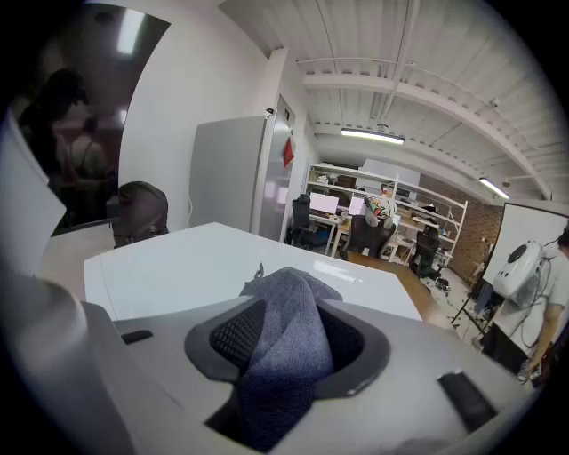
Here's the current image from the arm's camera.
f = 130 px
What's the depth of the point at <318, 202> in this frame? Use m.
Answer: Depth: 2.815 m.
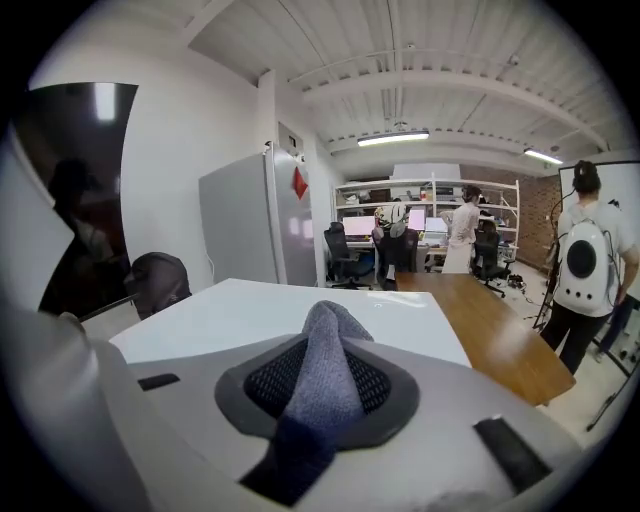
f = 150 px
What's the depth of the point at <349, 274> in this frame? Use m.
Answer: Depth: 2.124 m.
